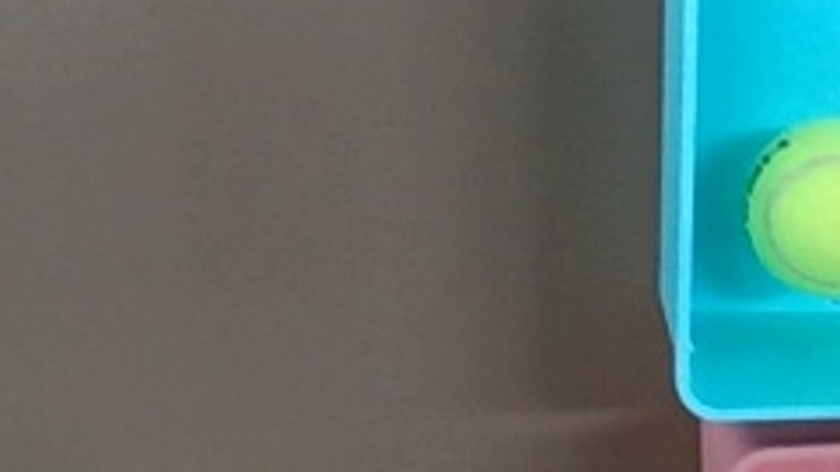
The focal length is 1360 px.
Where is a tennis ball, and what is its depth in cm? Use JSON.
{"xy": [838, 197], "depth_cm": 48.0}
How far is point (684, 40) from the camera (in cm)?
44.1
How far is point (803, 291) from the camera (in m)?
0.55
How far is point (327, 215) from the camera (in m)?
0.54
